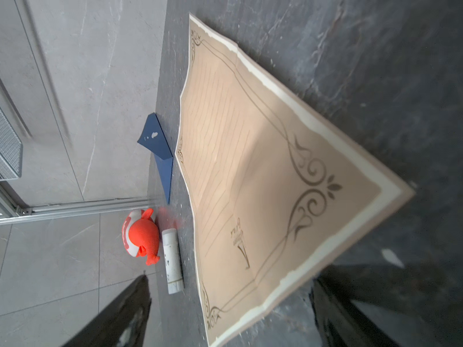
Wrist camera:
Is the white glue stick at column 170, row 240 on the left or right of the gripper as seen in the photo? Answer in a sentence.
The white glue stick at column 170, row 240 lies to the gripper's left.
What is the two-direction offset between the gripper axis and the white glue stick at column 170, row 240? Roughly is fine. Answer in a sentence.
To center the white glue stick at column 170, row 240 on the tool axis, the gripper moves 4 in to the left and 6 in down.
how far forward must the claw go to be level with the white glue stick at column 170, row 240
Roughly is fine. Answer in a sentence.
Depth-wise, along the approach, the white glue stick at column 170, row 240 lies in front of the fingers by 8 in.
